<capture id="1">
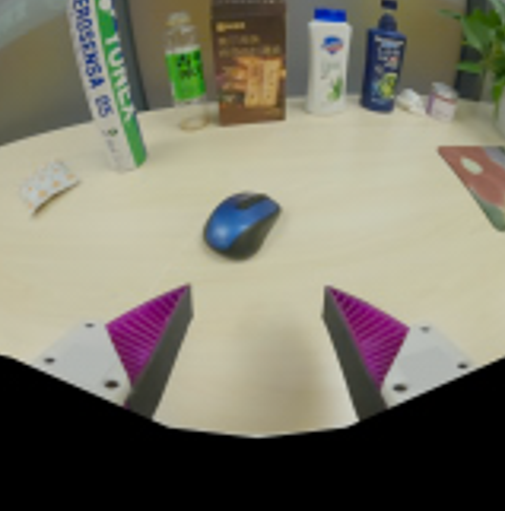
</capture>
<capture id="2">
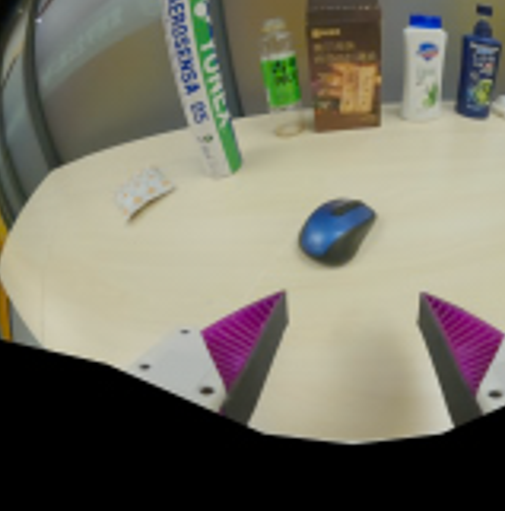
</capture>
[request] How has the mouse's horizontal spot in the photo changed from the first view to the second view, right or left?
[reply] Right.
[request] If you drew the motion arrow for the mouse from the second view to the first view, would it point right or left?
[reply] Left.
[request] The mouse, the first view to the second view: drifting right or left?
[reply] Right.
